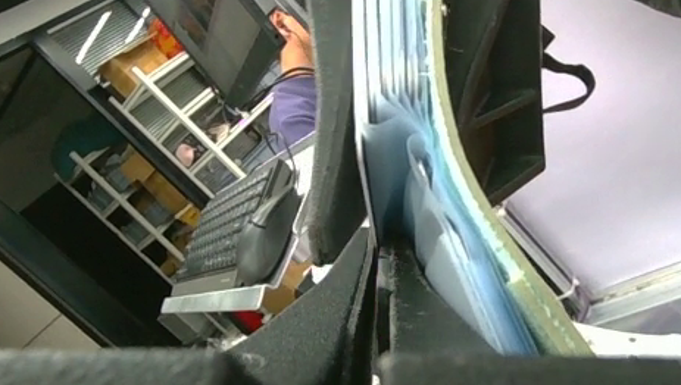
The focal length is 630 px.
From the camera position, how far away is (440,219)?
0.413 ft

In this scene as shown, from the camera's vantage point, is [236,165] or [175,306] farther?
[236,165]

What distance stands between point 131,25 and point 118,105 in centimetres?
67.6

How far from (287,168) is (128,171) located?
4265mm

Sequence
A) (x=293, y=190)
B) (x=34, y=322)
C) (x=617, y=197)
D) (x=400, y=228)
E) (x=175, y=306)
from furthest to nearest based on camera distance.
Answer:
(x=34, y=322)
(x=175, y=306)
(x=617, y=197)
(x=293, y=190)
(x=400, y=228)

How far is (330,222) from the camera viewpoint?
0.149m

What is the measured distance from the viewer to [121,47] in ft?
15.040

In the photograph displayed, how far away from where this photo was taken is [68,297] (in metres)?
4.216

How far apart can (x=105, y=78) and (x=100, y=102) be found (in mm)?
175

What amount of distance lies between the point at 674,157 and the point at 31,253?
4.247m

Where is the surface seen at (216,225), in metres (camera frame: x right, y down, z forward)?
(-0.150, 0.040, 0.808)

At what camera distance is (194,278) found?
80.0 cm

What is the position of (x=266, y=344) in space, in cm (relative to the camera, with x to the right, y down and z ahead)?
(-0.9, 2.0, 8.4)

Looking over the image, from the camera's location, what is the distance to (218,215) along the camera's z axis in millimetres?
832

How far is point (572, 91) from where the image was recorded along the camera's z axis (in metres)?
0.632

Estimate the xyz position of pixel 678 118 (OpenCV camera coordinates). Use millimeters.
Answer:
(338, -74, 596)

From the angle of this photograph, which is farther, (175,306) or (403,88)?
(175,306)

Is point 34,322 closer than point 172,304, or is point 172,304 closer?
point 172,304

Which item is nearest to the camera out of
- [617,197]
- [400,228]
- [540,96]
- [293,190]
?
[400,228]

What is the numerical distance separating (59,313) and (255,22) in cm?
407.5

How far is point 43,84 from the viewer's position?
4.663 m

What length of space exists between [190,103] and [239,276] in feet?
13.102

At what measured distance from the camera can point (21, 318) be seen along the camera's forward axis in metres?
4.297
